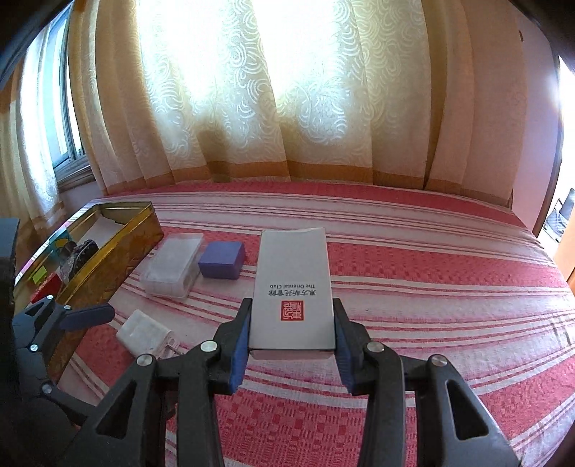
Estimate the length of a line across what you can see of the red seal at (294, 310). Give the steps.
Real size ≈ 1.1 cm
Endpoints: (281, 310), (303, 310)
Size in pixels = 303 − 281 = 22 px
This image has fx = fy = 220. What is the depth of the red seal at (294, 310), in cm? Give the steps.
Depth = focal length × real size / size in pixels = 220 × 1.1 / 22 = 11.0 cm
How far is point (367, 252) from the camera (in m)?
0.227
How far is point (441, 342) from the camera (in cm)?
13.5
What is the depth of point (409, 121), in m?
0.279
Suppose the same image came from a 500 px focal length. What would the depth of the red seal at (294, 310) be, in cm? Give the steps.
Depth = focal length × real size / size in pixels = 500 × 1.1 / 22 = 25.0 cm
